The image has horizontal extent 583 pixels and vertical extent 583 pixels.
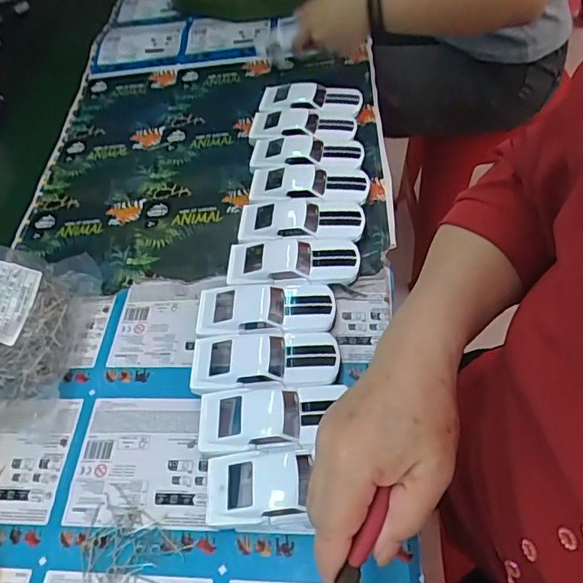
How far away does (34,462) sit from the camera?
0.447 metres

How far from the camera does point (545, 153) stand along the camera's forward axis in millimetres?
303

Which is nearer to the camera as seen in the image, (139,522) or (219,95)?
(139,522)

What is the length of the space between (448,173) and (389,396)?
0.805m

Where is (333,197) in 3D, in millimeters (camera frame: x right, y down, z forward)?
(43, -96, 529)

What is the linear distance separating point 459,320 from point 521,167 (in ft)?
0.356

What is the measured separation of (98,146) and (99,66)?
0.617ft

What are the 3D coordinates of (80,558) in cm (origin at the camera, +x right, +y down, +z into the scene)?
(-16.2, 20.6, 39.6)

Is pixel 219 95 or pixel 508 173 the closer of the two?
pixel 508 173

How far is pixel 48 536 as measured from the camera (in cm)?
40.9

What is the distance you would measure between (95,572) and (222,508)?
0.111 m

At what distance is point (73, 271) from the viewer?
21.81 inches

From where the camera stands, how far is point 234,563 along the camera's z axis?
1.241 ft

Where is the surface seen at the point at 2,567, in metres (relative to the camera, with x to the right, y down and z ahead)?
(-0.225, 0.215, 0.400)

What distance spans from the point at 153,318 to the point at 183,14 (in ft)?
1.863

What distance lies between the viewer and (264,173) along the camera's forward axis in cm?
56.7

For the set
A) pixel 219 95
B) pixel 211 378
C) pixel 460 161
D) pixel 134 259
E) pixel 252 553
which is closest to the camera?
pixel 252 553

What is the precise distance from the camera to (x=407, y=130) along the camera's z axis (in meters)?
0.935

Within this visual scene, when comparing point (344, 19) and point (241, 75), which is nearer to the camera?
point (344, 19)

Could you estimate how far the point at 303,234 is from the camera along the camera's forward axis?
0.511m

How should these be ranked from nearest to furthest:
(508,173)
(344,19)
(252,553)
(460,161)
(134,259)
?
(508,173) < (252,553) < (134,259) < (344,19) < (460,161)

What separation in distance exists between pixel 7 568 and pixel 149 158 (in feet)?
1.544

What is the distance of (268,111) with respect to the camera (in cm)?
62.5
